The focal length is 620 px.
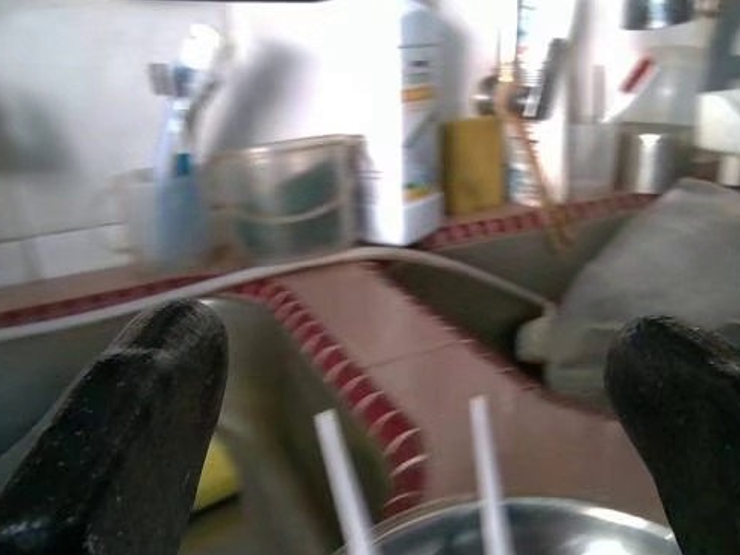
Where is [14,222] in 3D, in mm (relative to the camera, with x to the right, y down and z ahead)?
(-275, -43, 475)

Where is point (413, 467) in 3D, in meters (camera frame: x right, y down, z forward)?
(0.017, 0.077, 0.246)

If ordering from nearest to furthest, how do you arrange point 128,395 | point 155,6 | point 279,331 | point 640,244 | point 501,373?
1. point 128,395
2. point 501,373
3. point 279,331
4. point 155,6
5. point 640,244

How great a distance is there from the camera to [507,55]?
56.9 centimetres

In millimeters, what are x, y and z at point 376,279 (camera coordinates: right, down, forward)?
(5, 2, 447)

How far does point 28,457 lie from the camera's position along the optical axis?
60 millimetres

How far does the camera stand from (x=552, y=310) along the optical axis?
0.58m

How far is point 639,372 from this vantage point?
0.297ft

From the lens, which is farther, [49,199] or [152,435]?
[49,199]

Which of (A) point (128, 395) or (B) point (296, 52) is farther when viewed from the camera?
(B) point (296, 52)

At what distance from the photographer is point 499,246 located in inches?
21.99

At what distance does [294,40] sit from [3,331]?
0.32 metres

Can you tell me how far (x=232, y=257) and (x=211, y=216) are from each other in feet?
0.11

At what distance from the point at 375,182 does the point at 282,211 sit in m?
0.09

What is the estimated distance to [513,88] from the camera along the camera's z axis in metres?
0.56

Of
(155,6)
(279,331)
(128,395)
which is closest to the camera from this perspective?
(128,395)

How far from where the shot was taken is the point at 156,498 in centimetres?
7.3

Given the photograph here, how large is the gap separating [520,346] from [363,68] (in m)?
0.29

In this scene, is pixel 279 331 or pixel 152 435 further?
pixel 279 331

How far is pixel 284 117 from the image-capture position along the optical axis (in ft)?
1.75

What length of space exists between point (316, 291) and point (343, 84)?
173 mm

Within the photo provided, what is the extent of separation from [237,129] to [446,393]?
0.33 meters

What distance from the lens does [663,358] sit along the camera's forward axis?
8.5cm
